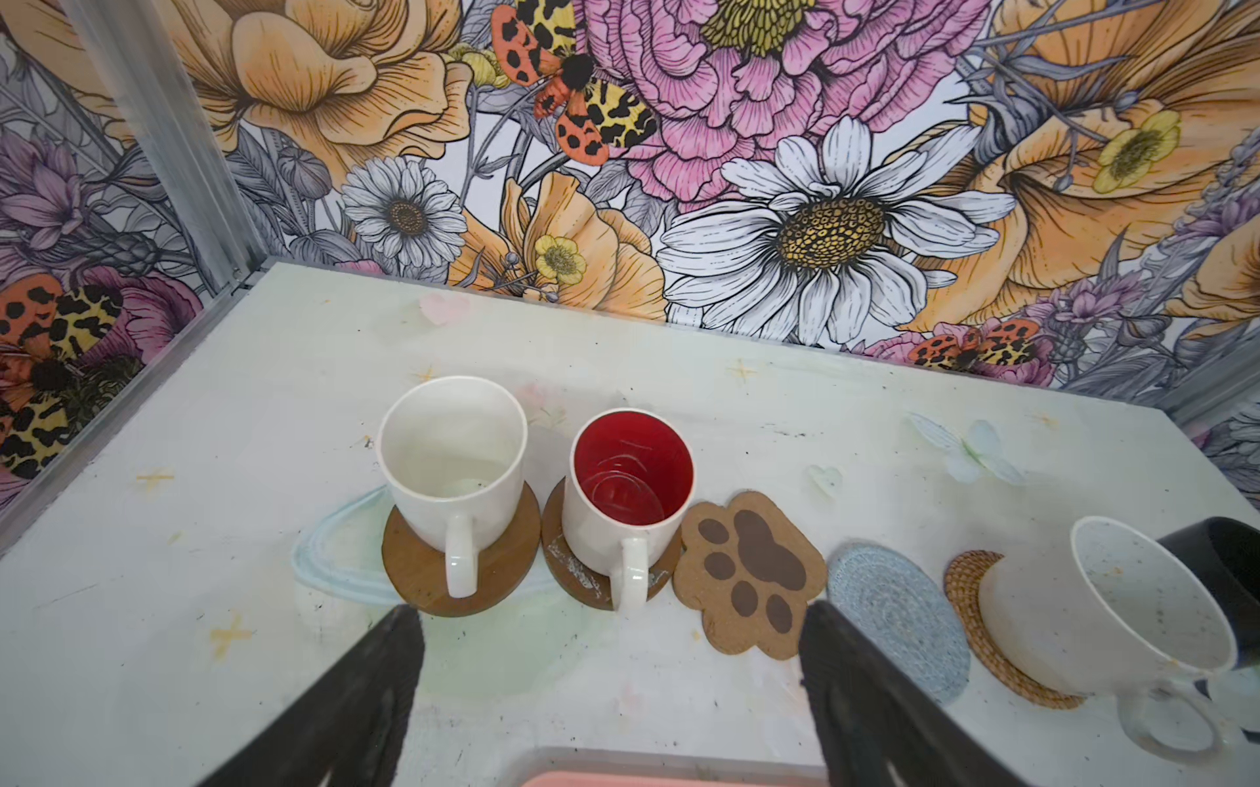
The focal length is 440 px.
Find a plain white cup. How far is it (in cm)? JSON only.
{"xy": [453, 430], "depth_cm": 29.8}
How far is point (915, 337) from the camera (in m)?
0.554
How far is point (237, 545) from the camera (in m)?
0.302
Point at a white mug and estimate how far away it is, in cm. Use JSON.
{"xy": [632, 457], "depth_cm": 34.3}
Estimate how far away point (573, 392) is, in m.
0.437
